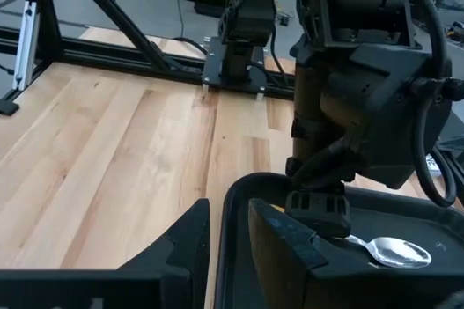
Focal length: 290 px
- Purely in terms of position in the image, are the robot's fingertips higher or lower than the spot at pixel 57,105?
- lower
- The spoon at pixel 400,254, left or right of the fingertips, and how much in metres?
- 0.226 meters right
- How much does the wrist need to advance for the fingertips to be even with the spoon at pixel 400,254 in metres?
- about 0.187 meters
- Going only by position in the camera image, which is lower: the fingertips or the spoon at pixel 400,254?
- the spoon at pixel 400,254
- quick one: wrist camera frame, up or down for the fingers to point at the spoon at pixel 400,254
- down
